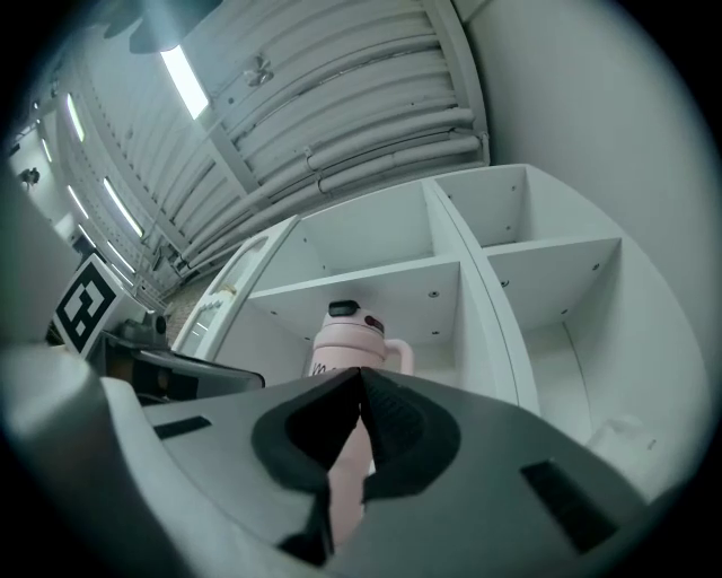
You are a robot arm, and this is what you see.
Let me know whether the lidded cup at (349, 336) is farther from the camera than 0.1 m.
yep
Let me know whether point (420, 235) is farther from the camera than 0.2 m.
yep
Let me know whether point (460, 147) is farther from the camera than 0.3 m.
yep
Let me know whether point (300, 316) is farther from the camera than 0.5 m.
nope
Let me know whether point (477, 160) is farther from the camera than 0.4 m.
yep
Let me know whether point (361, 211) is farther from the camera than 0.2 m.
yep
